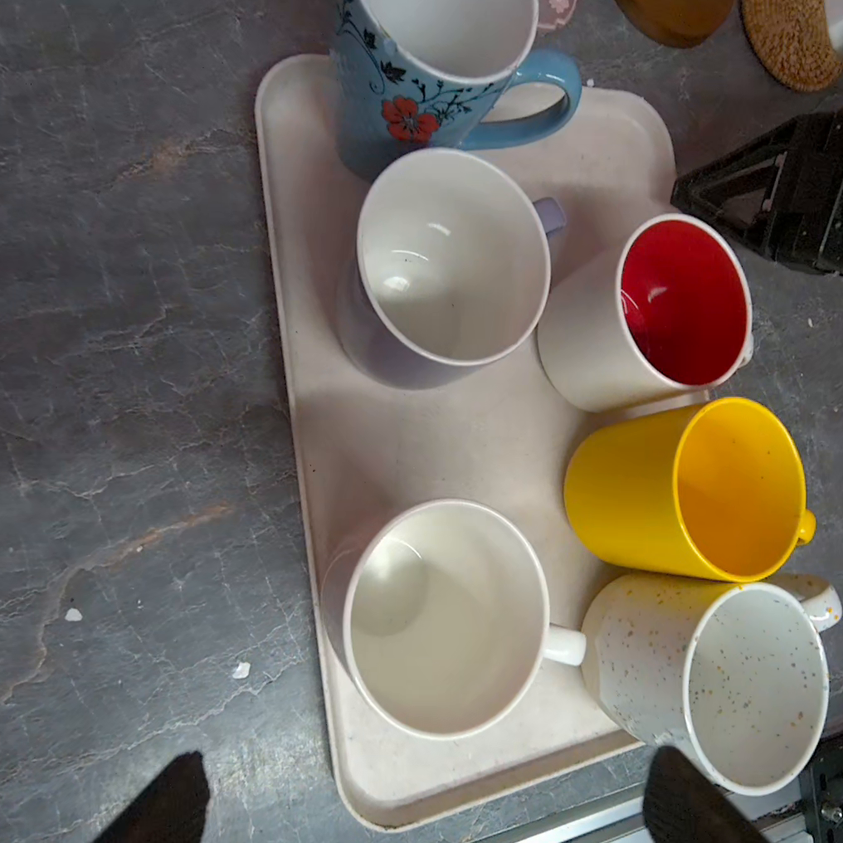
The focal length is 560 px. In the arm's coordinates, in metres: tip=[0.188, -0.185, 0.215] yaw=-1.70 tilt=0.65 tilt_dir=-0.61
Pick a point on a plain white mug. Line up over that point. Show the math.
Plain white mug: at (435, 592)
Where the gripper would land: (293, 608)
Offset right in the image ≈ 0.071 m
Offset up in the image ≈ 0.006 m
Image right, in the arm's axes = (cos(yaw), sin(yaw)) = (cos(-1.70), sin(-1.70)) = (-0.129, -0.992)
Image up, in the arm's axes = (-sin(yaw), cos(yaw)) = (0.992, -0.129)
Move = offset right × image right + offset up × image up = 0.071 × (-0.129, -0.992) + 0.006 × (0.992, -0.129) = (-0.003, -0.071) m
Target = tip + move = (0.188, -0.185) + (-0.003, -0.071) = (0.185, -0.256) m
Distance to move = √((-0.003)² + (-0.071)²) = 0.071 m
Already lined up (within 0.02 m)? 0.071 ≥ 0.02, so no
